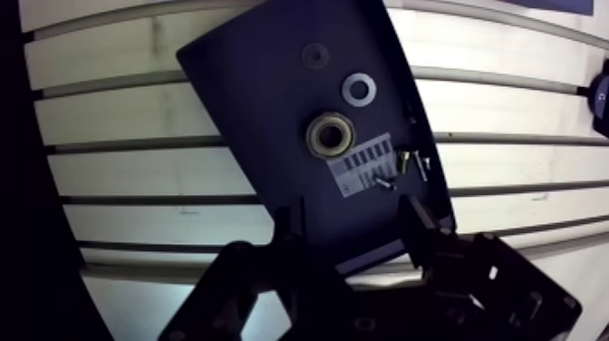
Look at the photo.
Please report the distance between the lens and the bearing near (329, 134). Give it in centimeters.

Roughly 23.9 cm.

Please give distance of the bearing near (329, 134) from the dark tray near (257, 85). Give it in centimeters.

They're about 5.9 cm apart.

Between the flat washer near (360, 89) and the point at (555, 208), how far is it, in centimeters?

About 25.5 cm, straight-line.

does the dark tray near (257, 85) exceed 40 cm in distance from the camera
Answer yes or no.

No

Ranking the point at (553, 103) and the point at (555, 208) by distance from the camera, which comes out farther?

The more distant is the point at (555, 208).

